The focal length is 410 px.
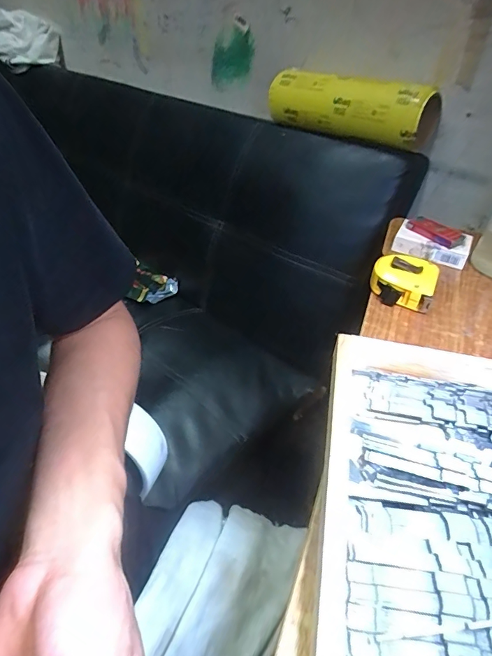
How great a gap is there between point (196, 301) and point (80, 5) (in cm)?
106.7

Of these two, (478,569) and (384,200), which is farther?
(384,200)

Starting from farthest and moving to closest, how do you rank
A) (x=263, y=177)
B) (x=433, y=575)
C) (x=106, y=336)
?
(x=263, y=177) → (x=106, y=336) → (x=433, y=575)

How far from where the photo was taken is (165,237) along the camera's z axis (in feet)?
3.540

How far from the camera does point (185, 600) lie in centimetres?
37.9

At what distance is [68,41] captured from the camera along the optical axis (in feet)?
4.681

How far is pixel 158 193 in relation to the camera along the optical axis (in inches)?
41.62

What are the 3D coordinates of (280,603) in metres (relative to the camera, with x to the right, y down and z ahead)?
(0.035, 0.281, 0.421)

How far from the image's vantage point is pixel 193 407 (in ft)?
2.560

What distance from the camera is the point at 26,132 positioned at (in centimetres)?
25.6

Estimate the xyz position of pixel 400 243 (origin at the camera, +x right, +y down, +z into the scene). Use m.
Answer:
(0.204, -0.112, 0.544)

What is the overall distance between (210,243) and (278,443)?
1.629 ft

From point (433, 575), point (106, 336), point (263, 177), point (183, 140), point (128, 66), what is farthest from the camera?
point (128, 66)

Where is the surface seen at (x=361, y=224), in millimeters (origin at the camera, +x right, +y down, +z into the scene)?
(224, -201, 797)

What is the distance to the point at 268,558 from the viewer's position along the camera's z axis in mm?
462

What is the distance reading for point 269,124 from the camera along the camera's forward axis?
0.917 meters

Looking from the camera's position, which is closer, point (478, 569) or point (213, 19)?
point (478, 569)

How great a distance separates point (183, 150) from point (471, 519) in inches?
41.36

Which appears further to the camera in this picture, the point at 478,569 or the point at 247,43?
the point at 247,43

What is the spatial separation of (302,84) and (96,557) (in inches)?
34.44

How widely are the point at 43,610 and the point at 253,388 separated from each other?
62.8 cm

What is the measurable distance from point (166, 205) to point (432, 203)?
2.039ft

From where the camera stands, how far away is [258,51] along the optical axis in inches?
38.31
